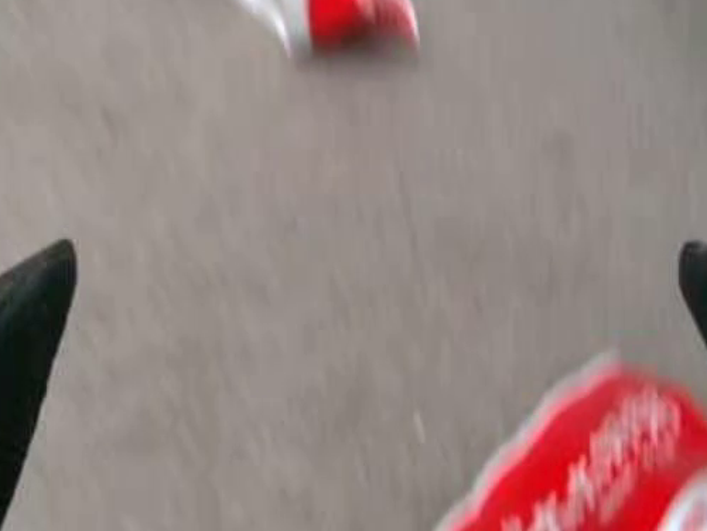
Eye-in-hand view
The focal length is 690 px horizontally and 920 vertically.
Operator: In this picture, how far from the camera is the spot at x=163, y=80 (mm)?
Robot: Close to 337 mm.
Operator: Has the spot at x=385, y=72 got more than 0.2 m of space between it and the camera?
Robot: yes
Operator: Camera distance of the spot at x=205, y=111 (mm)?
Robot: The depth is 330 mm.
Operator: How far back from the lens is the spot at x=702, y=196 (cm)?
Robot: About 37.0 cm from the camera.
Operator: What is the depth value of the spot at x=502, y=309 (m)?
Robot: About 0.339 m from the camera.
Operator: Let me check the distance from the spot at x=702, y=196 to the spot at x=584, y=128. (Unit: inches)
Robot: Straight line: 2.9 in.
